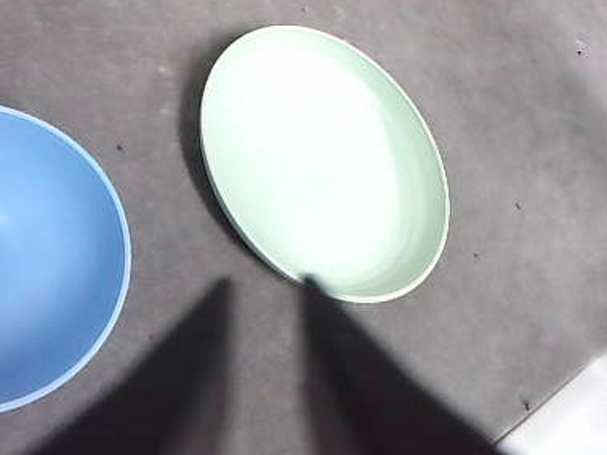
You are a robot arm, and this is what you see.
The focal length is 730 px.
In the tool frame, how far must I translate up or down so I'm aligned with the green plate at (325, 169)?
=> Down 13.3 cm
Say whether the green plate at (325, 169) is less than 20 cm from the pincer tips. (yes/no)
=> No
